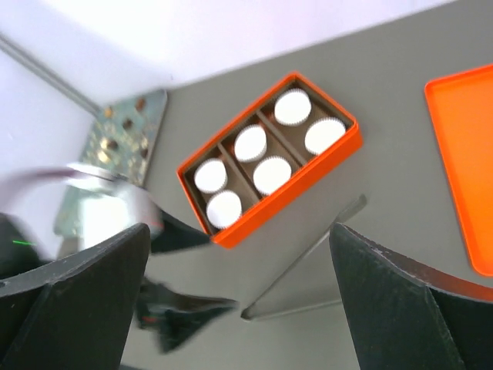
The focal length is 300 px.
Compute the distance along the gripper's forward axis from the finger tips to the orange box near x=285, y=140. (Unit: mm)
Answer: approximately 341 millimetres
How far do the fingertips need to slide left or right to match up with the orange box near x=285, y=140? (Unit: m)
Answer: right by 0.076 metres
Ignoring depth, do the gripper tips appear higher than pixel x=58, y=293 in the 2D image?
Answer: yes
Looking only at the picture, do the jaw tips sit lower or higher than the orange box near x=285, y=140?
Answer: lower
